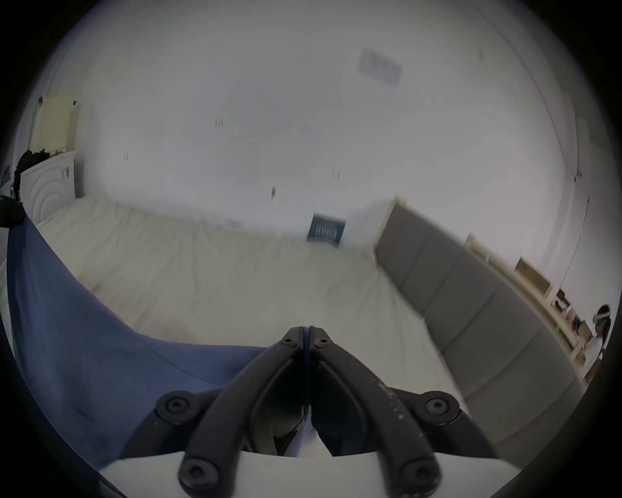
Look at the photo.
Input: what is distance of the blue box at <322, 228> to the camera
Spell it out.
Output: thirty-eight inches
